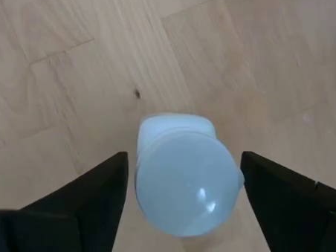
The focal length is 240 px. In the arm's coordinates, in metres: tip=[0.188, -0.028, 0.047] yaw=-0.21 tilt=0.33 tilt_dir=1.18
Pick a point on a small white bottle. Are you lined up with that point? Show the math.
Small white bottle: pixel (187, 175)
Where the gripper would land: (185, 161)
Error right in the picture ~ -0.003 m
Error up in the picture ~ -0.001 m
Picture right, in the arm's axes = (cos(yaw), sin(yaw)) = (cos(-0.21), sin(-0.21)) = (0.978, -0.208)
Picture up, in the arm's axes = (-sin(yaw), cos(yaw)) = (0.208, 0.978)
Move = error right * picture right + error up * picture up = -0.003 * (0.978, -0.208) + (-0.001) * (0.208, 0.978) = (-0.003, 0.000) m
Target = tip + move = (0.188, -0.028) + (-0.003, 0.000) = (0.185, -0.028) m
Length of the move = sqrt((-0.003)**2 + 0.000**2) = 0.003 m
Lined up (within 0.02 m)? 0.003 < 0.02, so yes
